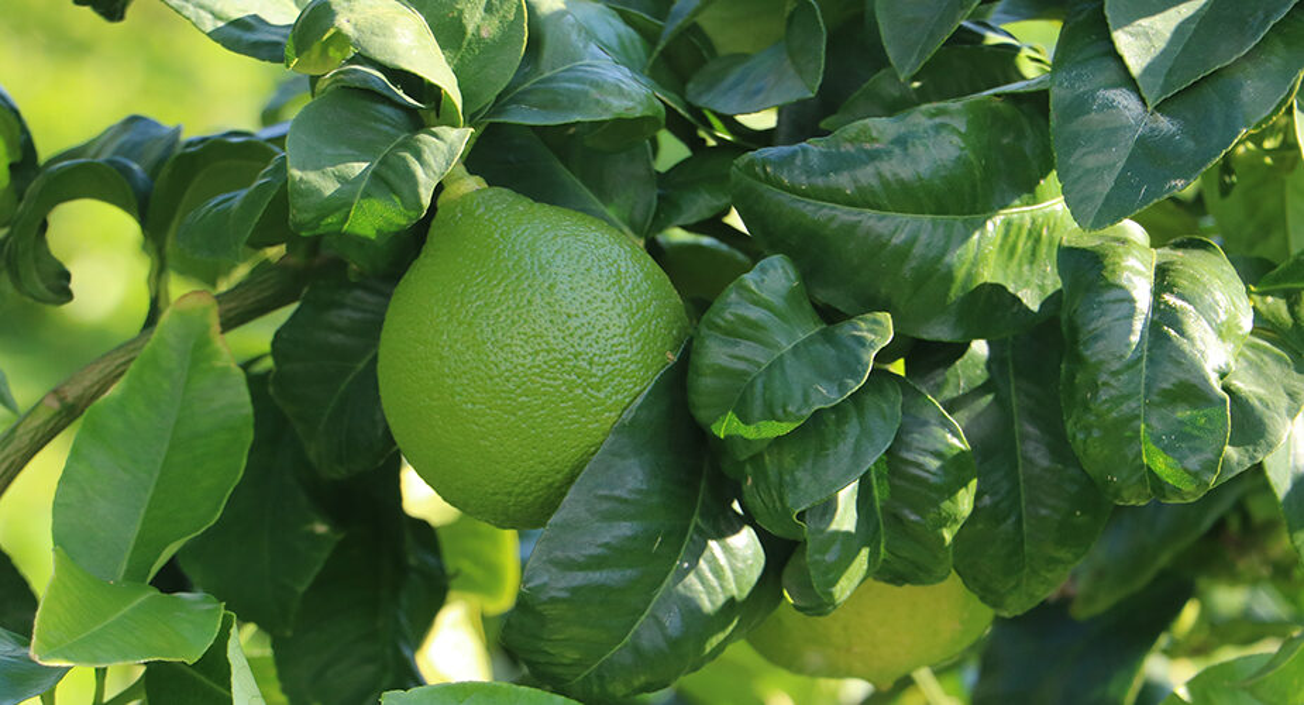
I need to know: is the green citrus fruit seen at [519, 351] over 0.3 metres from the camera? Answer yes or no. yes
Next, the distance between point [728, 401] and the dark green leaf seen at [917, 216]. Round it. 0.07 metres
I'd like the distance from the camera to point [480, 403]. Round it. 0.49 metres
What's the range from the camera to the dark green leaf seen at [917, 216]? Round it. 0.49 metres
